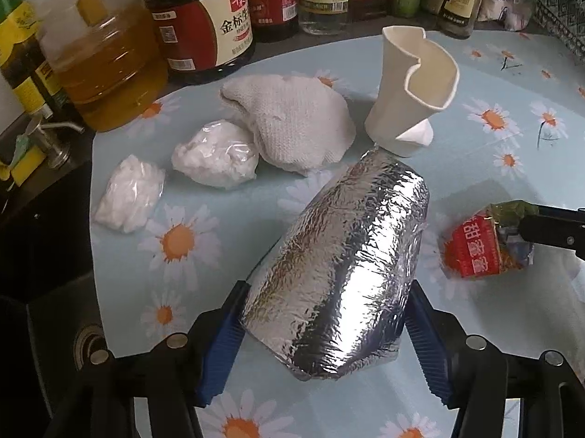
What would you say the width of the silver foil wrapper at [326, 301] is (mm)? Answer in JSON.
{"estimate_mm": 50}
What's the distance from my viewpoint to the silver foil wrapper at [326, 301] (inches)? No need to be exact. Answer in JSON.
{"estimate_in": 3}
